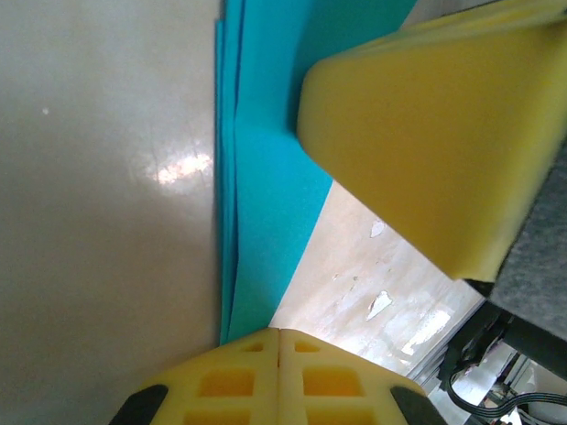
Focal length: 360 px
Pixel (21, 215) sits 4 cm from the camera.
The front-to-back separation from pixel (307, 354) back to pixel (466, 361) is 21 cm.
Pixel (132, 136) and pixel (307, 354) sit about 6 cm from each other.
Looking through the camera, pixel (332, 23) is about 6 cm away.
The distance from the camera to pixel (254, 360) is 7 cm.
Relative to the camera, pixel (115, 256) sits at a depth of 6 cm.
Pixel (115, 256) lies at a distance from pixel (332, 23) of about 5 cm.
